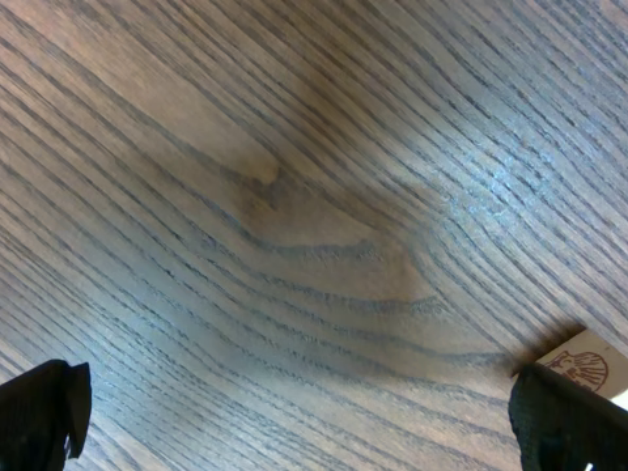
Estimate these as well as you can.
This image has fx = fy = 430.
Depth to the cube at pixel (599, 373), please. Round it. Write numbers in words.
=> fourteen centimetres
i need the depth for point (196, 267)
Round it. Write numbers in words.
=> fifteen centimetres
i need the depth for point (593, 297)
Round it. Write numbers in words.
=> fourteen centimetres
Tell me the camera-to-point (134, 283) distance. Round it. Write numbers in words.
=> fifteen centimetres
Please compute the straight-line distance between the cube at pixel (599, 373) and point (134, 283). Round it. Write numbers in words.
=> sixteen centimetres
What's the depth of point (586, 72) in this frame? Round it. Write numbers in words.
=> thirteen centimetres
